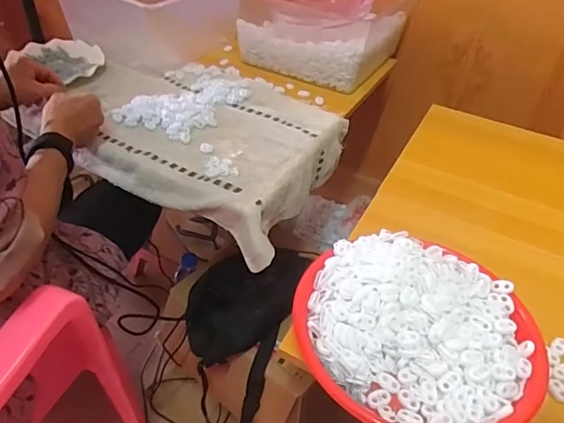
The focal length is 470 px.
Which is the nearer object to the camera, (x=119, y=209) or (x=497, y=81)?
(x=119, y=209)

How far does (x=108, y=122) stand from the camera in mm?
726

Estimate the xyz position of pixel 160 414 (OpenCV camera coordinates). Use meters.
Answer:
(-0.237, 0.394, 0.886)

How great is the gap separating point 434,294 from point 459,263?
6.8 cm

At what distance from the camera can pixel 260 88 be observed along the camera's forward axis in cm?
83.4

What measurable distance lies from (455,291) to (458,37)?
25.44 inches

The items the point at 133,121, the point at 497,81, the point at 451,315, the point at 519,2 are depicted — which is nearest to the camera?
the point at 451,315

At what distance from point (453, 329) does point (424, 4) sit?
28.13 inches

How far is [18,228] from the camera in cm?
43.5

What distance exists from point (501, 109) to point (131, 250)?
0.777m

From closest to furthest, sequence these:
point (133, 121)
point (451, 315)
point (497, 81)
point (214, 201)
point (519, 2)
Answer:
point (451, 315), point (214, 201), point (133, 121), point (519, 2), point (497, 81)

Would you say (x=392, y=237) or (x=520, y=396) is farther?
(x=392, y=237)

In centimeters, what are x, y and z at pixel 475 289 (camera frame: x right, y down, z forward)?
(20.4, 8.2, 50.7)

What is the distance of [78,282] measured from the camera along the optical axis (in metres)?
0.605

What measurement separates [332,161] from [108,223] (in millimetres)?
383

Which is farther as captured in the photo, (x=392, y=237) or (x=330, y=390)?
(x=392, y=237)

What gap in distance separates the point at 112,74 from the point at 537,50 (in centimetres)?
78.0

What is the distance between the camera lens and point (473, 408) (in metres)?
0.422

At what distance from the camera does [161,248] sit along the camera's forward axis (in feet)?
4.030

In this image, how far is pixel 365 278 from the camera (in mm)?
492

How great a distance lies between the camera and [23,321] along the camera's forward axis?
0.468m

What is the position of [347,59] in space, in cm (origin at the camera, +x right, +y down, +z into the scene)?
(10.9, -25.7, 80.7)

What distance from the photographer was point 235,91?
810 mm
